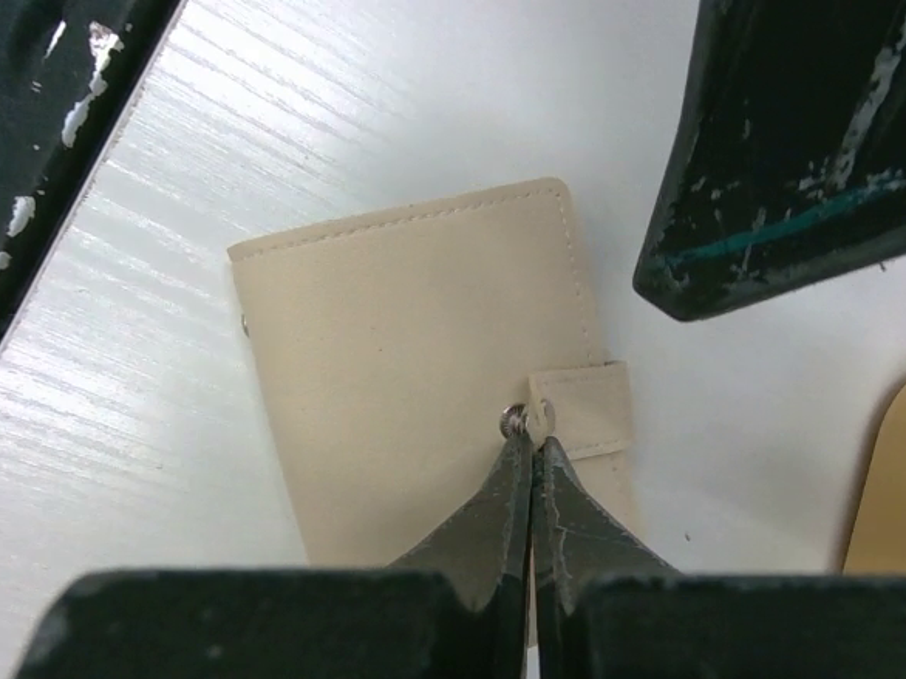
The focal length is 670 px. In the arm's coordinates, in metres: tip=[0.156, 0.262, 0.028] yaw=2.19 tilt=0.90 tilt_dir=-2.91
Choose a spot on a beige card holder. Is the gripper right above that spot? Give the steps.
Beige card holder: at (421, 308)
Spot straight below the gripper: (494, 433)
Gap right in the image: about -0.023 m
Gap up in the image: about 0.031 m
Image right, in the arm's axes = (cos(yaw), sin(yaw)) = (cos(2.19), sin(2.19)) = (-0.580, 0.814)
Image up, in the arm's axes = (-sin(yaw), cos(yaw)) = (-0.814, -0.580)
Move = gap right * image right + gap up * image up = -0.023 * (-0.580, 0.814) + 0.031 * (-0.814, -0.580) = (-0.012, -0.037) m
Target = tip + move = (0.156, 0.262) + (-0.012, -0.037) = (0.144, 0.225) m
Length of the move = sqrt((-0.012)^2 + (-0.037)^2) = 0.039 m
Lined up (within 0.02 m)? 0.039 >= 0.02, so no
